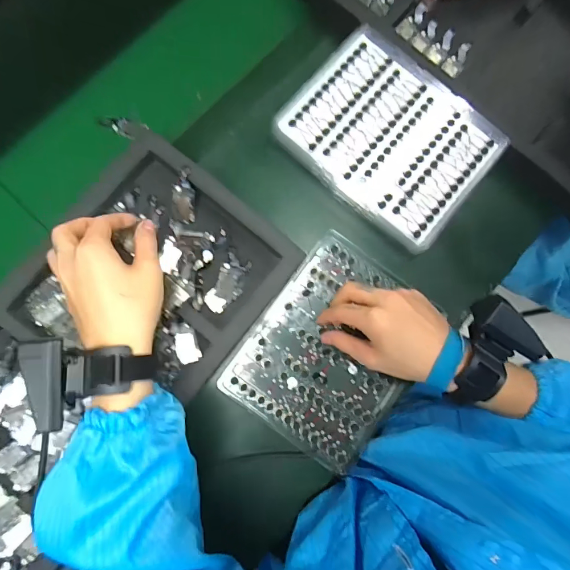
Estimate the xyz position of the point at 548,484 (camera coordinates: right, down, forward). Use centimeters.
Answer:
(16.2, 12.2, 22.5)

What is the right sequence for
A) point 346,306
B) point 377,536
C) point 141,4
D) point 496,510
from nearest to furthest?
point 496,510
point 377,536
point 346,306
point 141,4

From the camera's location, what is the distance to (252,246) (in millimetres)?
404

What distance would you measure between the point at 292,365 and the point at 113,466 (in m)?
0.201

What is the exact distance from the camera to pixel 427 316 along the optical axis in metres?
0.352

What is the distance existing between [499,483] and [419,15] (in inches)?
19.80

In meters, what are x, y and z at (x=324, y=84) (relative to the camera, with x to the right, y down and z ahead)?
(0.044, -0.227, 0.414)

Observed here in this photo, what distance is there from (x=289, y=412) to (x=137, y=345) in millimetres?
190

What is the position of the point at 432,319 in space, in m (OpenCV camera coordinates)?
(0.142, 0.033, 0.353)

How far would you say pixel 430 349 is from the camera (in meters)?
0.339

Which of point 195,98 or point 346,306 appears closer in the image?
point 346,306

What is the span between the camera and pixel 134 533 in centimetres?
25.2

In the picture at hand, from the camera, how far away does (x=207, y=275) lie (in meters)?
0.397

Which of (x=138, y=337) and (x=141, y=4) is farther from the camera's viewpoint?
(x=141, y=4)

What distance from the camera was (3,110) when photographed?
0.577 meters

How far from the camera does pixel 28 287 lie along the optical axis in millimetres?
376

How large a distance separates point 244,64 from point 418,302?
353mm

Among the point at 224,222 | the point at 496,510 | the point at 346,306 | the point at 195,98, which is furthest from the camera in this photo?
the point at 195,98

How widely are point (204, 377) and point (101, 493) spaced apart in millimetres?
149

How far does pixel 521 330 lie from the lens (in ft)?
1.109

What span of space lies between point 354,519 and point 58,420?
248 mm

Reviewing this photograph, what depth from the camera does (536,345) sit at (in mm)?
342

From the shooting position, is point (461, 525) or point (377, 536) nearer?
point (461, 525)
